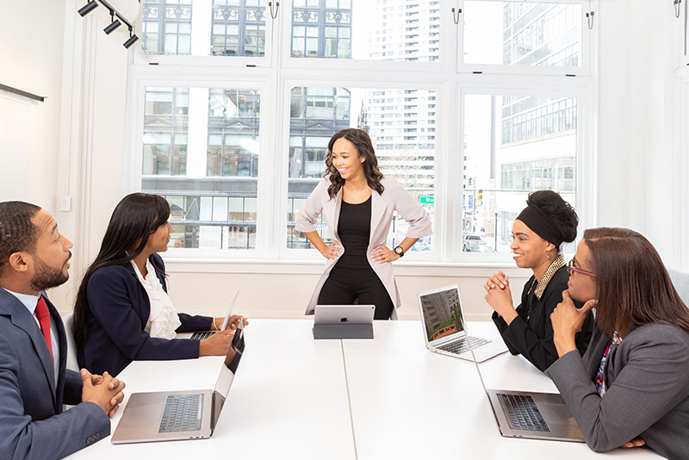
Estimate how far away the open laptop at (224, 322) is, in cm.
214.5
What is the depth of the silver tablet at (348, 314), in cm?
212.7
